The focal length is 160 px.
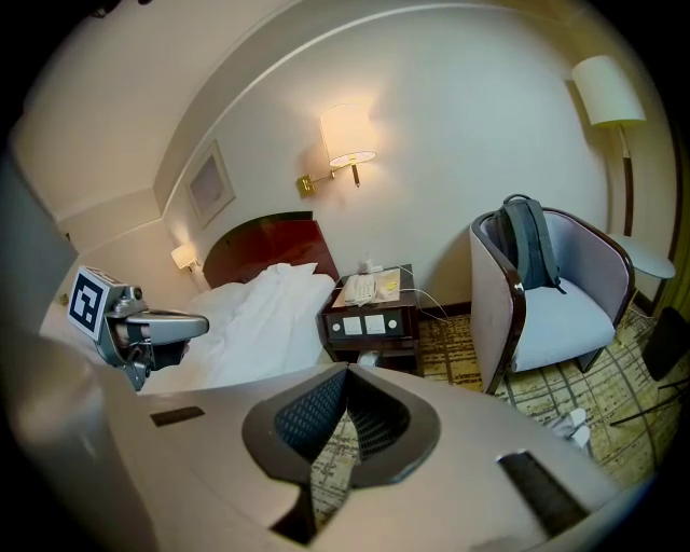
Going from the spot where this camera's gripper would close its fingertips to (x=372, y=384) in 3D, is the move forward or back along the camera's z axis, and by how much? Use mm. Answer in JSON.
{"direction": "back", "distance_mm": 30}

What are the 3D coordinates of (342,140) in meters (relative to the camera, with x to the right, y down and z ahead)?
(-0.014, -0.640, 0.614)

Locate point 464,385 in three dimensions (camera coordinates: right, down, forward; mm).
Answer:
(635, 564, 666)

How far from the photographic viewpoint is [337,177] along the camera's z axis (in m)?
0.901

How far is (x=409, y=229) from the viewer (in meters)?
0.933

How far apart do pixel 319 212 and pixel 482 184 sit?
1015 mm

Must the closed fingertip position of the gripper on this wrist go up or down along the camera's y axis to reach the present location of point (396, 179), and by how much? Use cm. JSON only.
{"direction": "up", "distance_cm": 62.5}

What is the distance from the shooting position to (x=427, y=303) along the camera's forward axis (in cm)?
114.4

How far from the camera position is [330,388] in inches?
3.22

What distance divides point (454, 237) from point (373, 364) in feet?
2.947

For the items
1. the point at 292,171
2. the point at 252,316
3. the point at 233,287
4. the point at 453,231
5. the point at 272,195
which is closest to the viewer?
the point at 252,316

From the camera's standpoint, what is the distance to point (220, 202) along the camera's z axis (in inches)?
49.03

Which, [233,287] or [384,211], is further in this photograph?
[233,287]

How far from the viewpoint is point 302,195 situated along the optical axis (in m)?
1.020

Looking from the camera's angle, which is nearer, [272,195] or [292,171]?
[292,171]

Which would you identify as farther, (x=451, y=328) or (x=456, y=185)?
(x=451, y=328)

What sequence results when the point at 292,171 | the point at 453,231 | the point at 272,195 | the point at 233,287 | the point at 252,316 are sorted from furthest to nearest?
the point at 233,287 > the point at 272,195 > the point at 292,171 > the point at 453,231 > the point at 252,316

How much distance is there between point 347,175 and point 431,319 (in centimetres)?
119.2

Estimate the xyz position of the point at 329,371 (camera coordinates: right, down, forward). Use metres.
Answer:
(-0.010, 0.055, 0.091)

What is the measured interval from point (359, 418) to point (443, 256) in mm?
1084

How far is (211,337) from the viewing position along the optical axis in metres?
0.708

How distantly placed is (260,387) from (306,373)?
0.030 m

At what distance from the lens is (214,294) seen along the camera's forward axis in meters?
1.377

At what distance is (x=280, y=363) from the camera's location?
57.9cm

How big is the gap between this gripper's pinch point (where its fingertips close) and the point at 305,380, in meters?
0.033

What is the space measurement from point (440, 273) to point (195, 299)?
2.487 metres

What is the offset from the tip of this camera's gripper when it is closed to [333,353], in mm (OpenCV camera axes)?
(-60, 370, 790)
